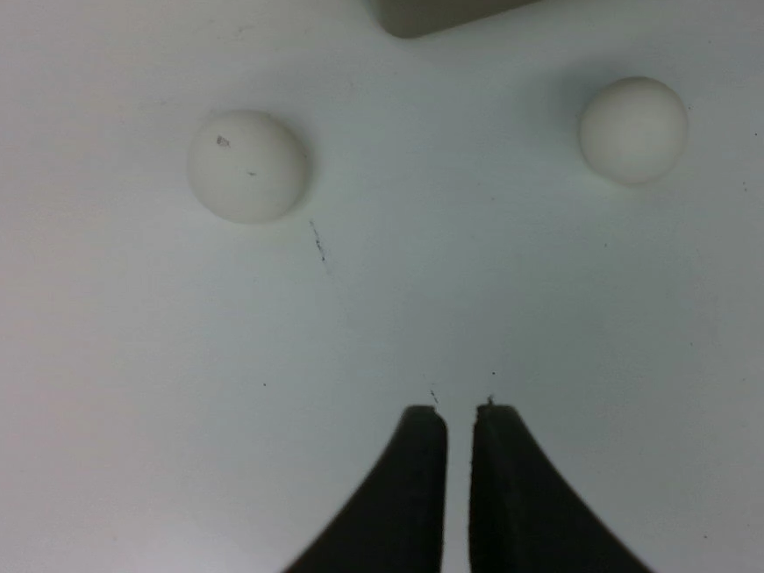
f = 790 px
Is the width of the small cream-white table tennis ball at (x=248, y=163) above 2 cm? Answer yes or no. Yes.
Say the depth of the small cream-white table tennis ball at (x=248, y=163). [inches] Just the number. 10.4
